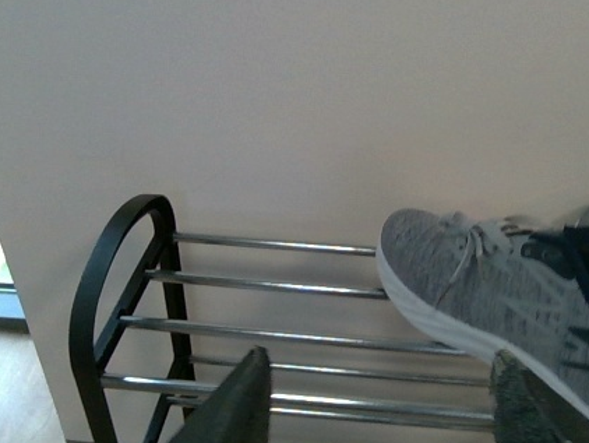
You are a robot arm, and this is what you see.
camera to point <292, 35> distance pls
Answer in a sentence. Answer: The photo places point <292, 35> at a depth of 17.8 in.
Let me know the depth of the rack located at <119, 309>. Answer in a sentence. Answer: The rack located at <119, 309> is at a depth of 17.1 in.
How far is it from point <292, 35> over to the shoe located at <536, 302>? Answer in a sentence. Answer: distance from point <292, 35> to the shoe located at <536, 302> is roughly 10.9 in
Which is farther from the spot the photo was taken from, the shoe located at <536, 302> or point <159, 16>? Answer in a sentence. Answer: Between the shoe located at <536, 302> and point <159, 16>, the more distant from the lens is point <159, 16>.
